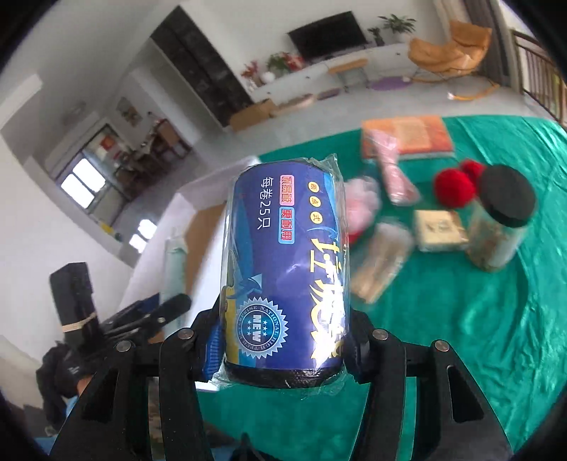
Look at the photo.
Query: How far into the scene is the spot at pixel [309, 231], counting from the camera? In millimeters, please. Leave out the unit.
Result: 93
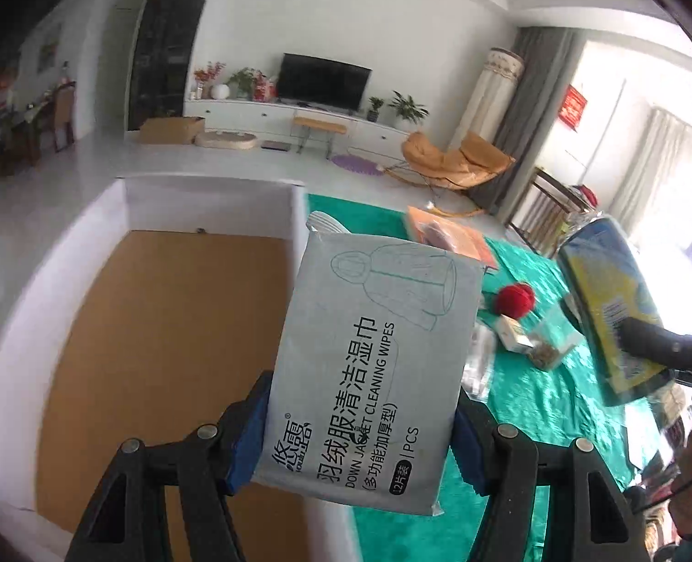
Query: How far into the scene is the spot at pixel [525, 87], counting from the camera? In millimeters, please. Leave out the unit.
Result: 1889
